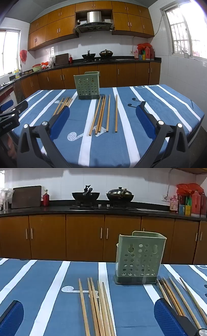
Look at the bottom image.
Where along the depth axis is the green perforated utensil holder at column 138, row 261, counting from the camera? 0.428 m.
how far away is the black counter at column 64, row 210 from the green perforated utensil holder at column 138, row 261 1.246 m.
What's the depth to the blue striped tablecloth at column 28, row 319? 0.269 m.
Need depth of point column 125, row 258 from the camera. 0.420 m.
